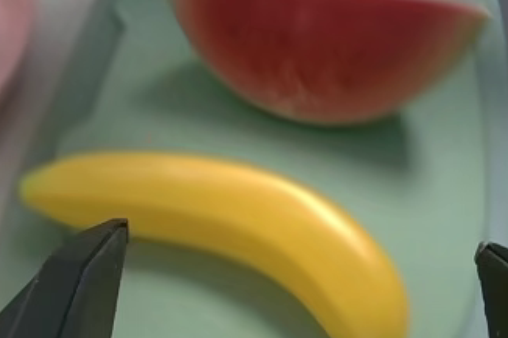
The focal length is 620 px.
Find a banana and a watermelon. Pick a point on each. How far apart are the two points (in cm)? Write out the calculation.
Banana: at (245, 214), depth ≈ 23.7 cm
Watermelon: at (315, 50), depth ≈ 27.0 cm
Offset in the image plane ≈ 7.8 cm
Depth offset = 27.0 − 23.7 = 3.3 cm
Total distance = √(offset in the image plane² + depth offset²) = √(7.8² + 3.3²) = 8.5 cm
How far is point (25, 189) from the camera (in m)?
0.24
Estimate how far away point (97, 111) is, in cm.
29.7
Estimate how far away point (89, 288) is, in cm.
10.0
